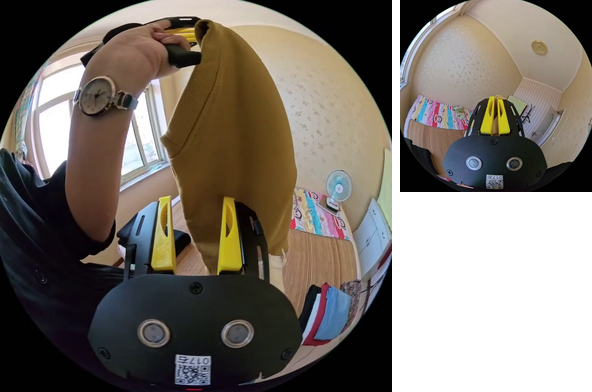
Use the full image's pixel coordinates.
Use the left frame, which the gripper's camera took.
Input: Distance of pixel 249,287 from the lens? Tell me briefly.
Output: About 4.2 cm from the camera.
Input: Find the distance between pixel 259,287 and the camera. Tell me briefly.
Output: Its depth is about 4.2 cm.
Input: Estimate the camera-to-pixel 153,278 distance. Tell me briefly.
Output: Close to 4.7 cm.
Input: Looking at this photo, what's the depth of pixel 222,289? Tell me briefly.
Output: Depth: 4.3 cm.
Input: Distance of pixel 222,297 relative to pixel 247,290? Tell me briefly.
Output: Estimated: 1.2 cm.
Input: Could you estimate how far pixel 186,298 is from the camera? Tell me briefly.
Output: It's 4.0 cm away.
